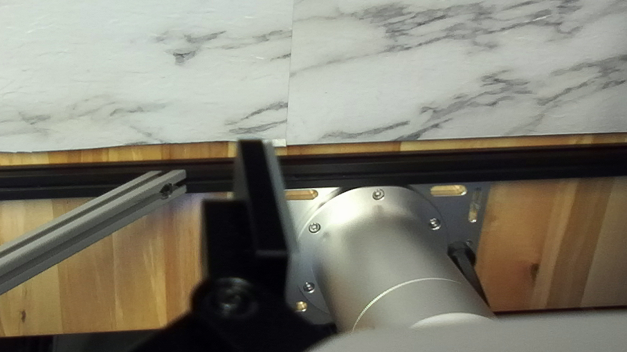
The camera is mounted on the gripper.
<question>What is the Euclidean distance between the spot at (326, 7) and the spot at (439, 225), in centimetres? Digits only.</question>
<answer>19.7</answer>
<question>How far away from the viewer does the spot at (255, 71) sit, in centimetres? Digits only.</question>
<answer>52.6</answer>
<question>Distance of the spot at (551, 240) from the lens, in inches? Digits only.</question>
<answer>25.8</answer>
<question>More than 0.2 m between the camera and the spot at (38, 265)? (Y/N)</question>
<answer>Y</answer>
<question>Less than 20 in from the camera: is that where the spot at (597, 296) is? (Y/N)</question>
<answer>N</answer>
